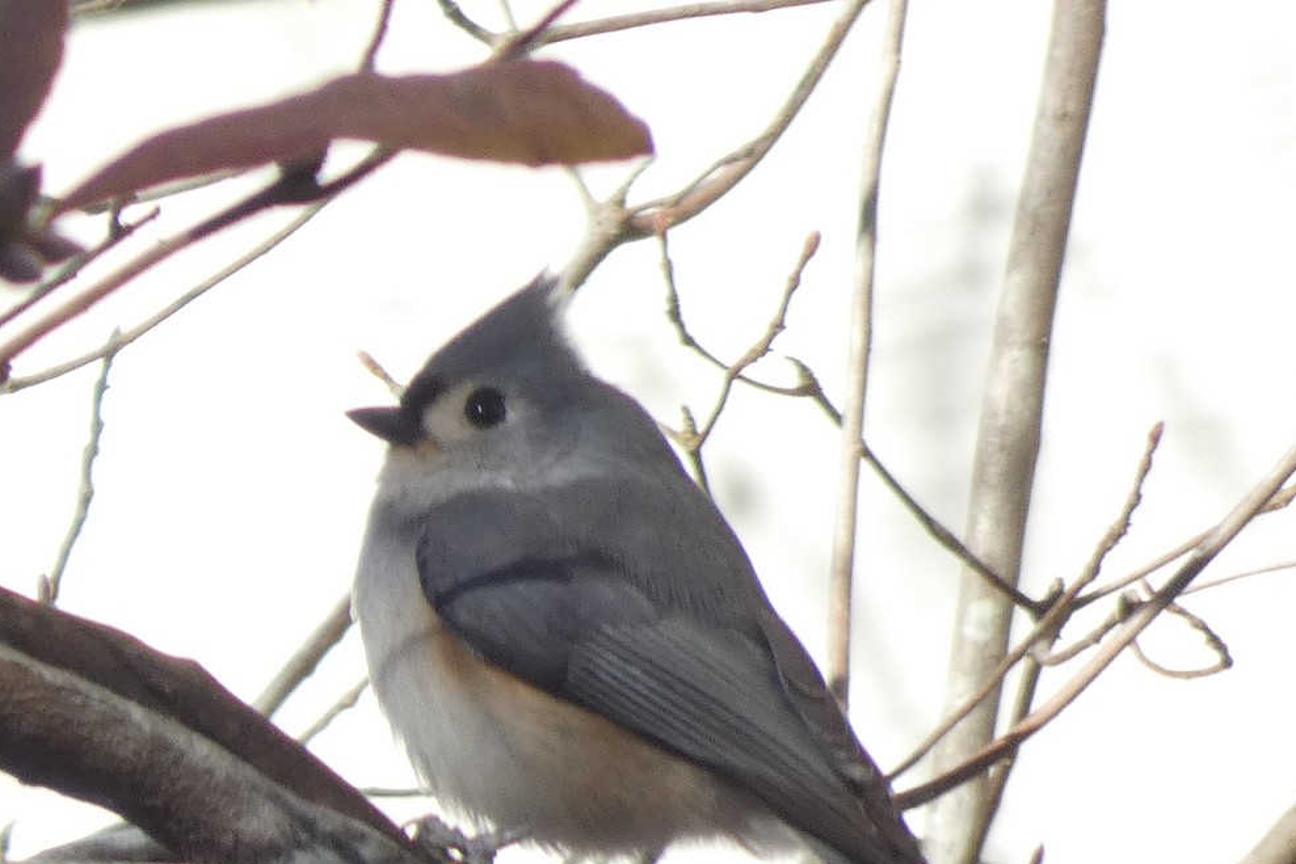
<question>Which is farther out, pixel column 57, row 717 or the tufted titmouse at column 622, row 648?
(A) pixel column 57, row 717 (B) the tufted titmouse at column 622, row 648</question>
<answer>B</answer>
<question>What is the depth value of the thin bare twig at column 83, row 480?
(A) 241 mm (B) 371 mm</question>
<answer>B</answer>
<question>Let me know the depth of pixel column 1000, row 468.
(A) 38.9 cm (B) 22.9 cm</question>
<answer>A</answer>
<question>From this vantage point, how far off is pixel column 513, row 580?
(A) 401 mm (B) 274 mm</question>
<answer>A</answer>
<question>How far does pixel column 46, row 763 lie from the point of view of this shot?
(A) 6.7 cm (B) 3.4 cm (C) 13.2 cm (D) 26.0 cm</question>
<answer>D</answer>
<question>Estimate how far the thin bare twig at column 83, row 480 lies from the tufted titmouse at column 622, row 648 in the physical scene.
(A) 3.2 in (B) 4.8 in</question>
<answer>A</answer>
